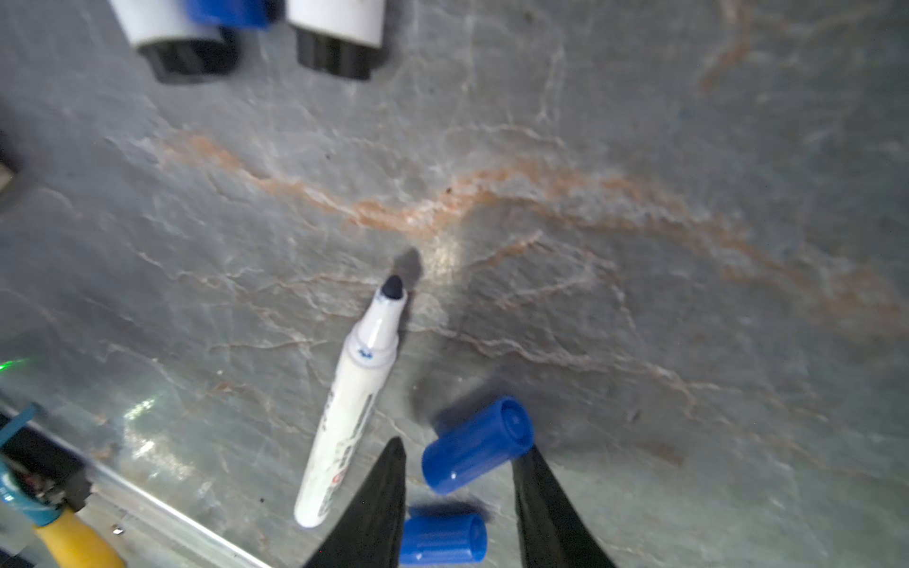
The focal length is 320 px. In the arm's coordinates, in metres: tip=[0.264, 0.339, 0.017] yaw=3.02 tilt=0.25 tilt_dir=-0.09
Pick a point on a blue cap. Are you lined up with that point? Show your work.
Blue cap: at (477, 445)
Spot straight below the gripper: (456, 455)
Offset right in the image ≈ 0.007 m
Offset up in the image ≈ 0.010 m
Image right, in the arm's axes = (cos(yaw), sin(yaw)) = (cos(3.02), sin(3.02)) = (-0.993, 0.121)
Image up, in the arm's axes = (-sin(yaw), cos(yaw)) = (-0.121, -0.993)
Move = offset right · image right + offset up · image up = 0.007 · (-0.993, 0.121) + 0.010 · (-0.121, -0.993) = (-0.008, -0.009) m
Target = tip + move = (0.264, 0.339) + (-0.008, -0.009) = (0.256, 0.330) m
Distance to move = √((-0.008)² + (-0.009)²) = 0.012 m
Lined up (within 0.02 m)? 0.012 < 0.02, so yes
